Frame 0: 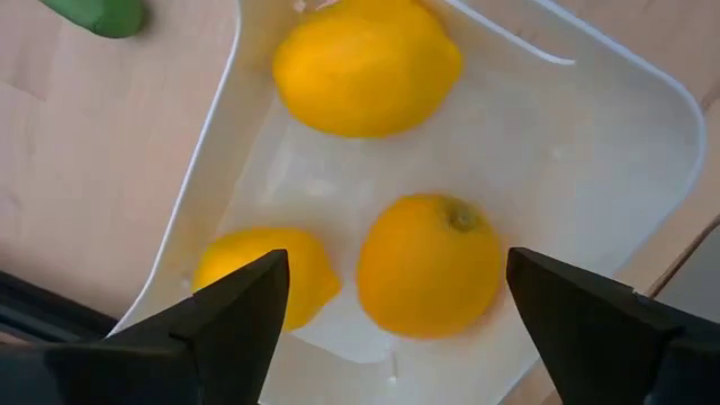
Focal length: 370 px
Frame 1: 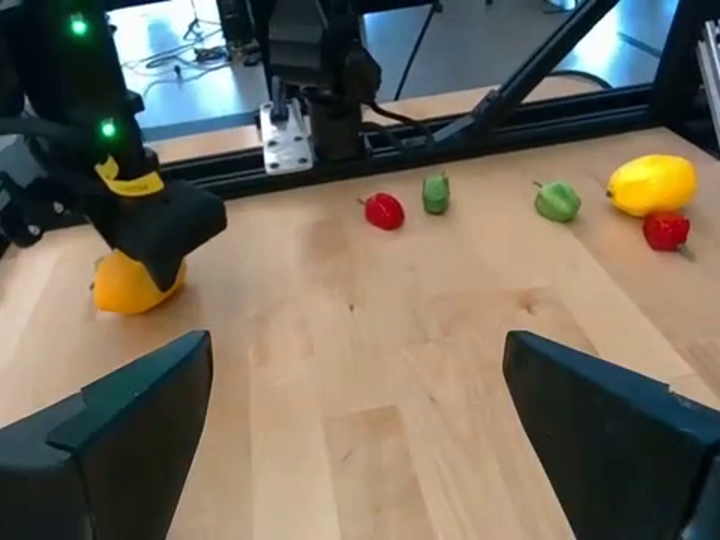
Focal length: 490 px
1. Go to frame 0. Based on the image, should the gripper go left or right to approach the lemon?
Left.
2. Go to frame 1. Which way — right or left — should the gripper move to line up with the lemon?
Right.
